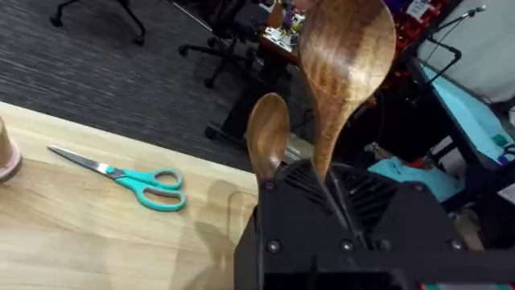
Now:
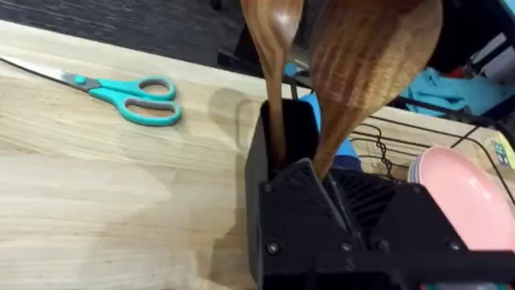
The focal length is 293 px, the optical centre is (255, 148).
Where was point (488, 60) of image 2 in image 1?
[443, 154]
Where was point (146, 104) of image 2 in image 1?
[159, 192]
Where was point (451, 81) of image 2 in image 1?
[413, 171]
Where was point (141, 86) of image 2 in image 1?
[156, 176]
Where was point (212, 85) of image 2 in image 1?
[211, 177]
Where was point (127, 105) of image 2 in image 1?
[144, 192]
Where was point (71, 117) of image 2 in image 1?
[99, 200]
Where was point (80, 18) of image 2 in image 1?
[83, 85]
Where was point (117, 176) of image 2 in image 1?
[131, 253]
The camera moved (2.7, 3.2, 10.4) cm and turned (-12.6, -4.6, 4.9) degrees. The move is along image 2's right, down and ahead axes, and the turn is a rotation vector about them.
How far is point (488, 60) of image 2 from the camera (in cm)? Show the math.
Match in image 1: (443, 154)
Lens distortion: small
With the camera's turn undone = (443, 154) rotated by (12.6, 4.6, -4.9) degrees = (481, 68)
Disparity in y = 68 - 60 = 8 px, too small to triangulate
Depth ≈ 292.0 cm
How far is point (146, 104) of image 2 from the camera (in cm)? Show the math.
Match in image 1: (159, 192)
Lens distortion: small
With the camera's turn undone = (159, 192) rotated by (12.6, 4.6, -4.9) degrees = (187, 134)
Disparity in x = 187 - 146 = 41 px
Pixels from centre = 187 - 255 = -68 px
Depth = (focal length · move right - pixels from centre · move ahead) / disparity = (293 · 2.7 - (-68) · 10.4) / 41 = (791.1 - (-707.2)) / 41 = 1498.3 / 41 = 36.5 cm
